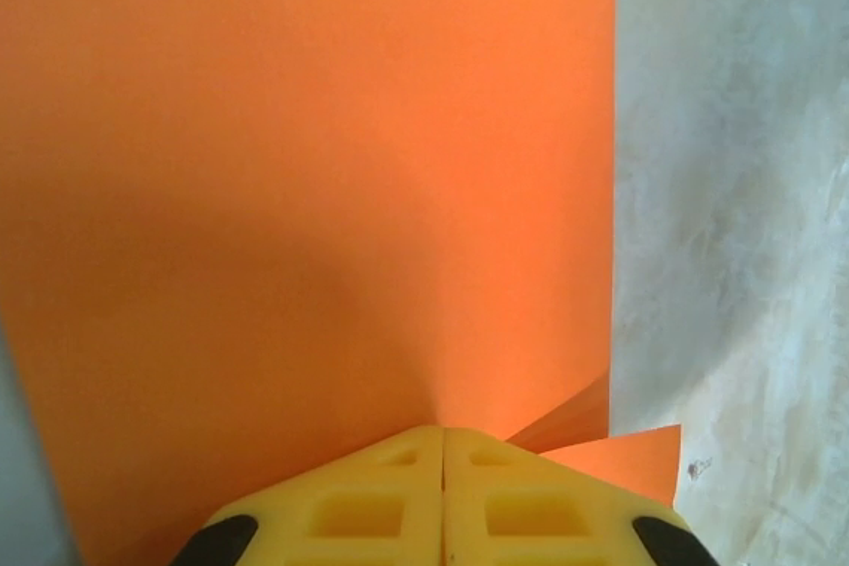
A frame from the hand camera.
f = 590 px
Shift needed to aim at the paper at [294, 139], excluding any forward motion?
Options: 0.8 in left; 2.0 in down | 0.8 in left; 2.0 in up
0.8 in left; 2.0 in up
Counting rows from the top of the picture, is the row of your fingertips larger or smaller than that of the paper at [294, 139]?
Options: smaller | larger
larger
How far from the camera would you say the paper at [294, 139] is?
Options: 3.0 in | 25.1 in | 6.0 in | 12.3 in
3.0 in
